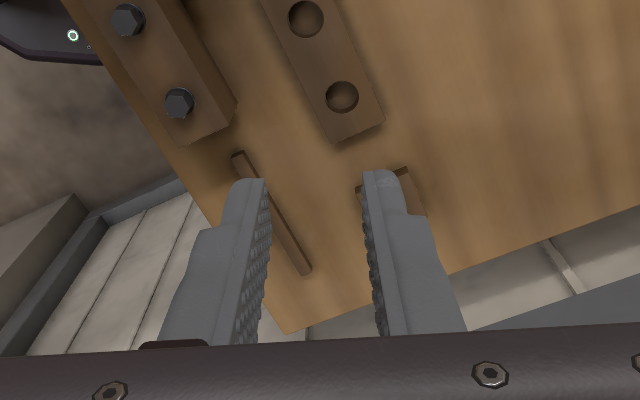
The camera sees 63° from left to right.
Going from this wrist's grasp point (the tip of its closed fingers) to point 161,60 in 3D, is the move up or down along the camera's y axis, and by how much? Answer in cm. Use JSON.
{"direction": "up", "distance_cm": 7.8}

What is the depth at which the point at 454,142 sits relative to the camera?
1.188 feet

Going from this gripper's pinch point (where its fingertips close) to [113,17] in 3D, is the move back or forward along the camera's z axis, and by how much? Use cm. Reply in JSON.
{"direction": "forward", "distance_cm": 10.7}

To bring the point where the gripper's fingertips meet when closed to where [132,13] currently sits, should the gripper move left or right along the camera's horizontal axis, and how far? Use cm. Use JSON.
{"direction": "left", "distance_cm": 9.5}

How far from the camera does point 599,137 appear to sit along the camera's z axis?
36.1cm

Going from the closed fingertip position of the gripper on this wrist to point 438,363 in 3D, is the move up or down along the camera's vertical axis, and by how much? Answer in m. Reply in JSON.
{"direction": "down", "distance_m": 0.021}

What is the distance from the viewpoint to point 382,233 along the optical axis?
0.414 ft

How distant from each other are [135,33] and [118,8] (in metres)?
0.014

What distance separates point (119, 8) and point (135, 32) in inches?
0.54

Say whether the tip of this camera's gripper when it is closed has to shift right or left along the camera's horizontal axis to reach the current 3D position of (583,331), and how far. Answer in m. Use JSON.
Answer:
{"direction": "right", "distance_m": 0.039}

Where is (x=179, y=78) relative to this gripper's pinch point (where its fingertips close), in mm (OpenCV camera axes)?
(-78, -69, 133)

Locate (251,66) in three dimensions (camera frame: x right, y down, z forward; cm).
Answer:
(-4.4, -8.5, 33.6)

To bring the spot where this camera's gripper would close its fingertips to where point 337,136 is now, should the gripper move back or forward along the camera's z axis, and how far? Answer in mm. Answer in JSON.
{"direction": "forward", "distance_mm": 185}

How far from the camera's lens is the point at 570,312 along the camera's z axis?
0.449 meters

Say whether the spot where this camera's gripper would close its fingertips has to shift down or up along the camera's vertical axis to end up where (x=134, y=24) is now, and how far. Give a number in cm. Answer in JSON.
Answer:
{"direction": "up", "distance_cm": 9.2}

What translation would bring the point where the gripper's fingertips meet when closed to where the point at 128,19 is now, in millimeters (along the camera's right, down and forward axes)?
(-97, -94, 108)

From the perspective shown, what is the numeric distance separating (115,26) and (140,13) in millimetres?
15

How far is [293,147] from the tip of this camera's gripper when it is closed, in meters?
0.203

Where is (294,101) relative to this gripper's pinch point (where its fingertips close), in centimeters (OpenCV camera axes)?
(-1.6, -6.6, 18.4)

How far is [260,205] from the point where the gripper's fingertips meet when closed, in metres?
0.023
